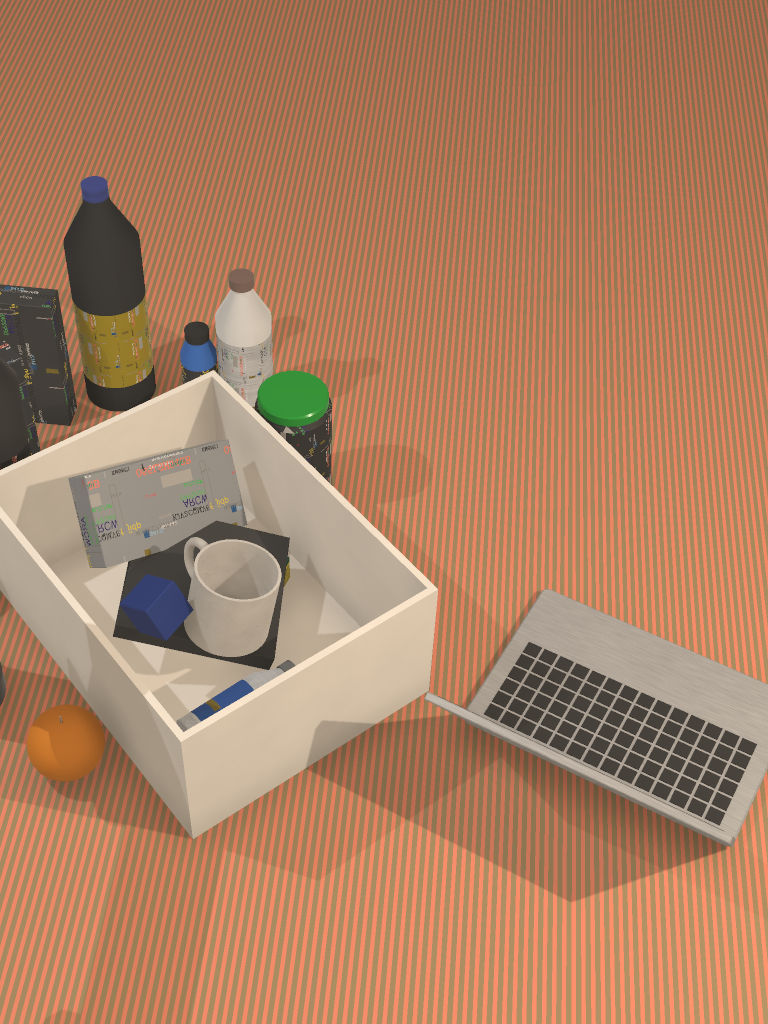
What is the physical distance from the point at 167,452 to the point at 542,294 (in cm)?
63.3

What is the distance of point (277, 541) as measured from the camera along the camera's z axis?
1624mm

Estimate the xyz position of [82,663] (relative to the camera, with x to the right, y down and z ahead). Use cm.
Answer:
(-30.6, 15.4, 149.0)

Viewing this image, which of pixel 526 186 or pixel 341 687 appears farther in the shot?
pixel 526 186

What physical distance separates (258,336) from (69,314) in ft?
1.17

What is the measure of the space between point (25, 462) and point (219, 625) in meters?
0.28

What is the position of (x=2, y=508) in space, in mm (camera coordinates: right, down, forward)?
(-408, -4, 1569)

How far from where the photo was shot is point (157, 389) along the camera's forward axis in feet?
6.18

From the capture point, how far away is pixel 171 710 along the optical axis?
154.4 centimetres

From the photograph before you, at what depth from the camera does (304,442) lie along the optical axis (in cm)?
165.9

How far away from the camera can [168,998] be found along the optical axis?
1.33m

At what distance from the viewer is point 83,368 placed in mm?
1836

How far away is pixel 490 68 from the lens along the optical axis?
96.05 inches

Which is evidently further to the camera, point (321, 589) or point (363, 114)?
point (363, 114)

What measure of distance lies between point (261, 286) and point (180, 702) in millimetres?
705

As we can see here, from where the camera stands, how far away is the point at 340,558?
159.0 centimetres

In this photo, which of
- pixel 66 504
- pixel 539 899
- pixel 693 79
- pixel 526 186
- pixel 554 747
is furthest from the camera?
pixel 693 79

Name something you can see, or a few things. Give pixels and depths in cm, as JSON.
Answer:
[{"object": "box", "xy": [40, 349], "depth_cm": 174.2}, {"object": "mug", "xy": [234, 579], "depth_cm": 154.3}]
